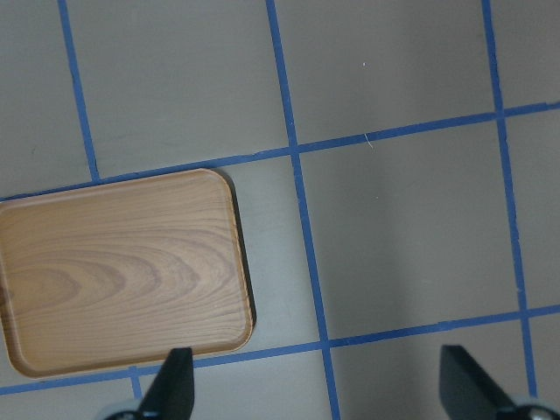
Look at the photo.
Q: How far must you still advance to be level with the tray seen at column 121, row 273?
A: About 0.333 m, forward only.
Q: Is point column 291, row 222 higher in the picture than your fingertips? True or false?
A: True.
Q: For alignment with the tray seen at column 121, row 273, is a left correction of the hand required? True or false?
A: true
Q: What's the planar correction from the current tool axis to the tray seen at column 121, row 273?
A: Shift 0.213 m to the left and 0.057 m down.
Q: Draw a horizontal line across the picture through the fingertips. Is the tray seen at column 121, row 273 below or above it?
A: In the picture, the tray seen at column 121, row 273 is above the fingertips.
